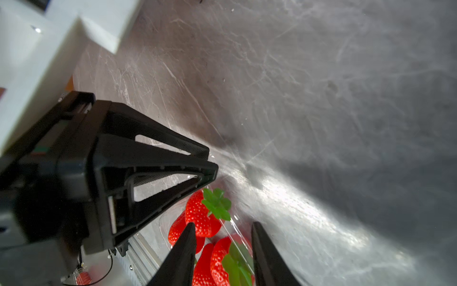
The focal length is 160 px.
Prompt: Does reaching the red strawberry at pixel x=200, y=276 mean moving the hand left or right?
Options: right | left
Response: left

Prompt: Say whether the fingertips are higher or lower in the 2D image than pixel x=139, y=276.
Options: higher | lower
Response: higher

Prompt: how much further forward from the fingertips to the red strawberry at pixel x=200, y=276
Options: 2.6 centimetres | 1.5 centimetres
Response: 1.5 centimetres

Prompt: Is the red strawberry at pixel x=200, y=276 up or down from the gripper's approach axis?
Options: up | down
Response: down

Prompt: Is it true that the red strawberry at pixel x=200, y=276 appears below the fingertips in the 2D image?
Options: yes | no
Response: yes

